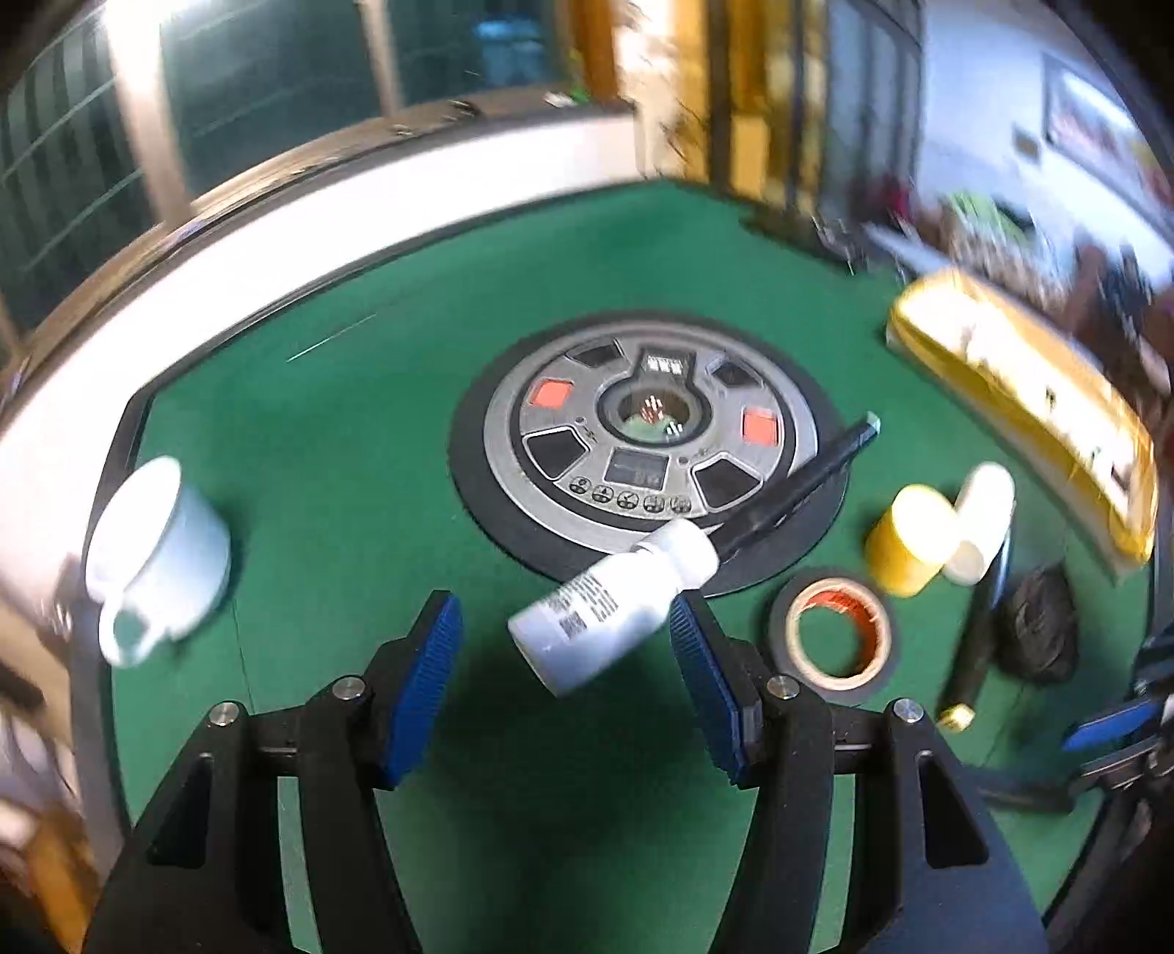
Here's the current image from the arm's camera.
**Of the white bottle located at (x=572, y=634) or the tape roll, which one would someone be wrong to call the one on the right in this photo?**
The white bottle

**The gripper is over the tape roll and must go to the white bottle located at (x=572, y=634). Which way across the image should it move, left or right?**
Left

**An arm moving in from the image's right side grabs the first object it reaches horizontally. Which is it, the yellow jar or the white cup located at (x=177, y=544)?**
The yellow jar

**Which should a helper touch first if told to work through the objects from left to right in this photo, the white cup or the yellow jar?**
The white cup

